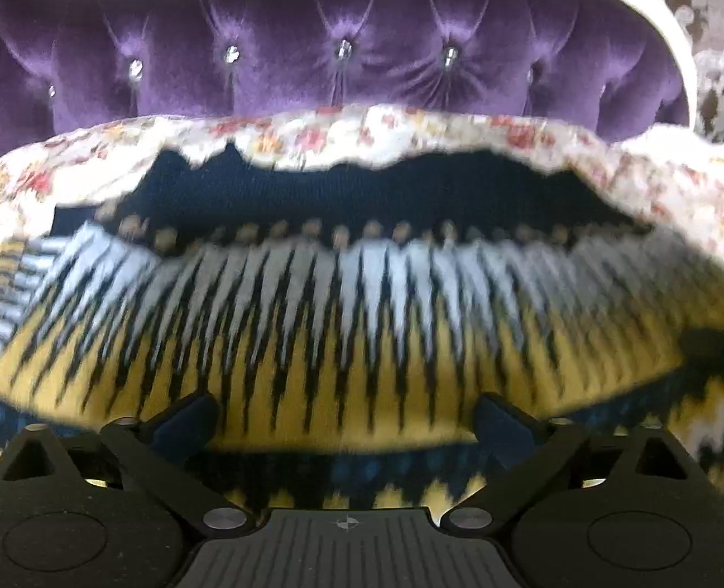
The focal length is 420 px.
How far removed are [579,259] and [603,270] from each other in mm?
14

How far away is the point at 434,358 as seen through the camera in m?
0.144

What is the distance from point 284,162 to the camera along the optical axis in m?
0.248

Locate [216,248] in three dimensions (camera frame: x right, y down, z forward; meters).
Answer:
(-0.063, -0.020, 0.171)

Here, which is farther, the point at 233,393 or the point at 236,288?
the point at 236,288

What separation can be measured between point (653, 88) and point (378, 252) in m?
0.420

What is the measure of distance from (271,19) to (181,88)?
9.7 centimetres

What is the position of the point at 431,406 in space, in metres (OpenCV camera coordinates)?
(0.024, 0.038, 0.135)

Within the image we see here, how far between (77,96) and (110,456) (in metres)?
0.351

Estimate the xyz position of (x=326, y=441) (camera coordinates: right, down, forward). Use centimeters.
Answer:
(-1.1, 4.7, 12.7)

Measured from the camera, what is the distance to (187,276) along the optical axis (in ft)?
0.522

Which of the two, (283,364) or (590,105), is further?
(590,105)

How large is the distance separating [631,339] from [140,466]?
0.587 feet

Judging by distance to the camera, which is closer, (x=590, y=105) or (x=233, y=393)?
(x=233, y=393)

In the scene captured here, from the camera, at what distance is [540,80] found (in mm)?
326

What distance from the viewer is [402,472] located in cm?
12.3

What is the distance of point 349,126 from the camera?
27.3cm

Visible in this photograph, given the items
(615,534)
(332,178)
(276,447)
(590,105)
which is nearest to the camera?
(615,534)

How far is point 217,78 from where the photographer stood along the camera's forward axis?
302 millimetres

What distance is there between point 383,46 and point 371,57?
0.015 meters

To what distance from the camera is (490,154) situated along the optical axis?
237mm

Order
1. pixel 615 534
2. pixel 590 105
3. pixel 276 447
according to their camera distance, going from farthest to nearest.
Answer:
pixel 590 105 → pixel 276 447 → pixel 615 534

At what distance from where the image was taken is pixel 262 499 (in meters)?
0.114
